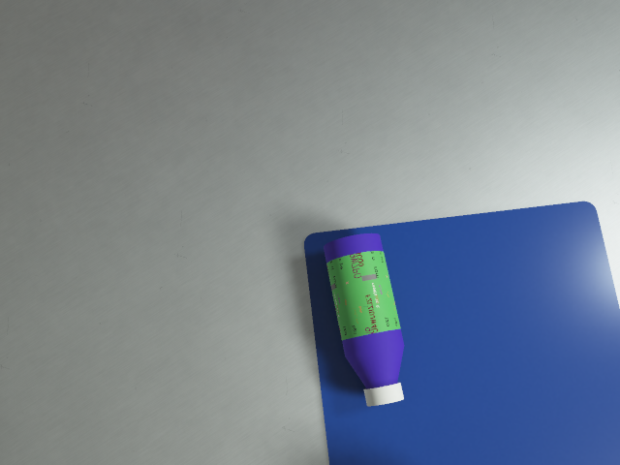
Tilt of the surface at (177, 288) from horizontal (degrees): 0°
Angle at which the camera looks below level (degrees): 77°
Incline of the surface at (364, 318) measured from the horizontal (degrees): 11°
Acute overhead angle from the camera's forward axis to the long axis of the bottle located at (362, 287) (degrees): 6°
